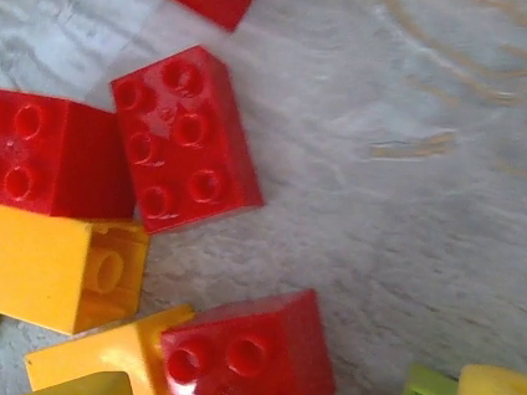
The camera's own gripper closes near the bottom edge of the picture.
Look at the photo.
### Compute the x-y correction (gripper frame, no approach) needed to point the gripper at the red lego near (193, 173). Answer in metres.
Left: 0.028 metres, up: 0.023 metres

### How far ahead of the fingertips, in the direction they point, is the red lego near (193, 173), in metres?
~0.058 metres

